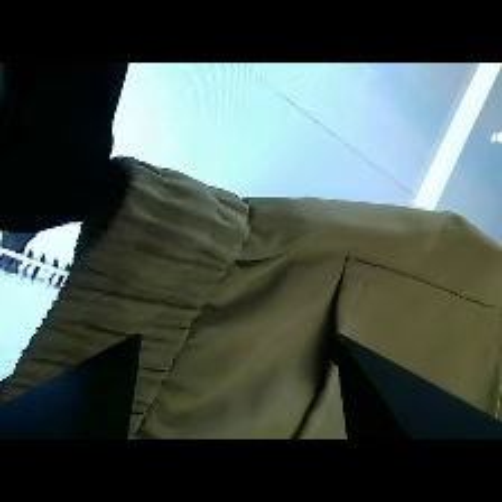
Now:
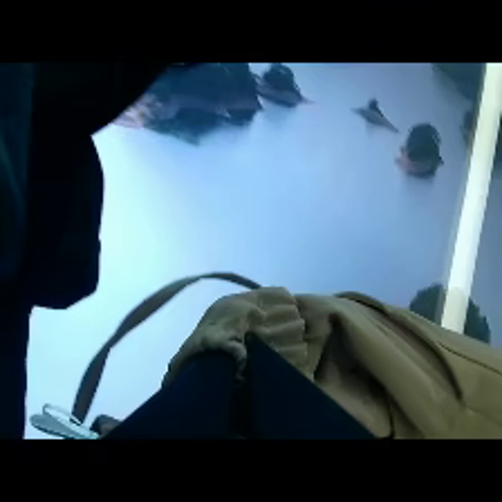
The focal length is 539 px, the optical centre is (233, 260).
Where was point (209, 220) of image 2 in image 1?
[253, 136]
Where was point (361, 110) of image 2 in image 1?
out of view
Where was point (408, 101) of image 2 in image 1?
out of view
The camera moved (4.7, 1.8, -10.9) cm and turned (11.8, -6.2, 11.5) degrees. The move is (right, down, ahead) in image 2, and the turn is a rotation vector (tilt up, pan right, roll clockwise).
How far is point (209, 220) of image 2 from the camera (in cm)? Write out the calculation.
In image 1: (253, 136)
Lens distortion: small
Corrected for the turn = (253, 136) rotated by (-11.8, 6.2, -11.5) degrees = (297, 241)
Disparity in x = 297 - 209 = 88 px
Pixels from centre = 297 - 233 = 64 px
Depth = (focal length * move right - pixels from centre * move ahead) / disparity = (539 * 4.7 - 64 * (-10.9)) / 88 = (2533.3 - (-697.6)) / 88 = 3230.9 / 88 = 36.7 cm
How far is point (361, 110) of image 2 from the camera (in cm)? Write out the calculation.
In image 1: out of view, so can't triangulate
Depth ≈ 42.4 cm
